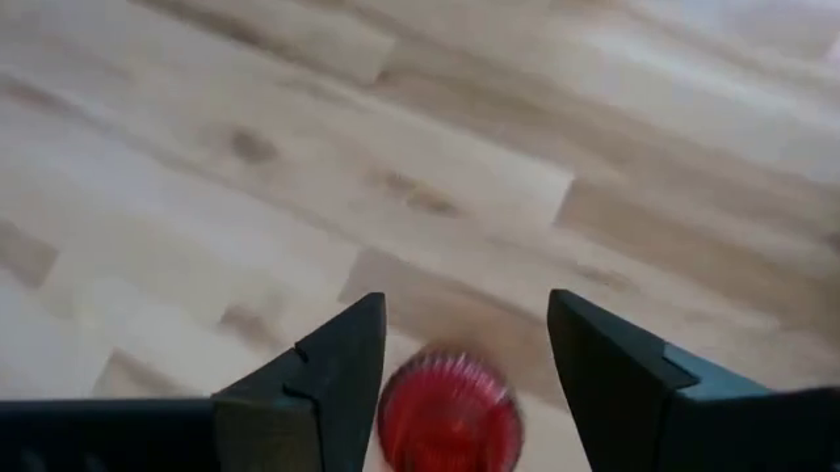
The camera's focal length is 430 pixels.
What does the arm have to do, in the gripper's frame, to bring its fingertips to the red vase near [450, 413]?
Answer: 2 millimetres left, 63 millimetres down, 31 millimetres forward
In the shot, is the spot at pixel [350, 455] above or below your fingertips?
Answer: below
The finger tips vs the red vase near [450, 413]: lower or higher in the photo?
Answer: higher
